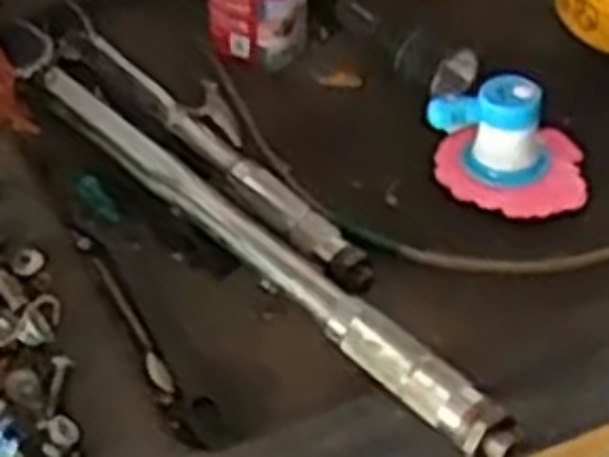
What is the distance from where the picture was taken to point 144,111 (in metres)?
0.841

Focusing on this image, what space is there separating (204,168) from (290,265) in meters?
0.098

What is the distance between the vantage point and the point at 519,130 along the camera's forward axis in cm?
80.9

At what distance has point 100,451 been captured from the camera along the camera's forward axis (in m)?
0.670

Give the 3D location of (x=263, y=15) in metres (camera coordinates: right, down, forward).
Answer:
(-0.026, -0.134, 0.854)

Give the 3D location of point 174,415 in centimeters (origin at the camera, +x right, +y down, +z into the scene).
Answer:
(-6.8, 9.8, 70.0)

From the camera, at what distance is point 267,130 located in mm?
864

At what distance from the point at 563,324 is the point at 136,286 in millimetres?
233

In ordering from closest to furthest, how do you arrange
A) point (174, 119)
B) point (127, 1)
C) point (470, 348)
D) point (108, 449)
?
point (108, 449) → point (470, 348) → point (174, 119) → point (127, 1)

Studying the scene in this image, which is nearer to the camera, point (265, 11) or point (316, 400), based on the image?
point (316, 400)

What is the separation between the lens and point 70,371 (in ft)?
2.279

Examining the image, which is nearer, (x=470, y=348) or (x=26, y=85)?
(x=470, y=348)

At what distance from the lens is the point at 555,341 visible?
736 millimetres

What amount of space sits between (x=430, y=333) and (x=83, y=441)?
19.8cm

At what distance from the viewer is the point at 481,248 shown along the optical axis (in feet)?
2.598

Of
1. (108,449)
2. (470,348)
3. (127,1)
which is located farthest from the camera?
(127,1)

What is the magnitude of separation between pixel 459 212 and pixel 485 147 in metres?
0.043

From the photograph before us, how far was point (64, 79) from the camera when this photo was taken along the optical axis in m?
0.847

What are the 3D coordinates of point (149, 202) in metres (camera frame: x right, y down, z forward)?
(-0.092, -0.016, 0.798)

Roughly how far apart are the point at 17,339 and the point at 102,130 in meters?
0.166

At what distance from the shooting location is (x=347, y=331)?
0.702m

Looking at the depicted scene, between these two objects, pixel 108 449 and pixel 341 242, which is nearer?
pixel 108 449

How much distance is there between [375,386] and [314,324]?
0.193 feet
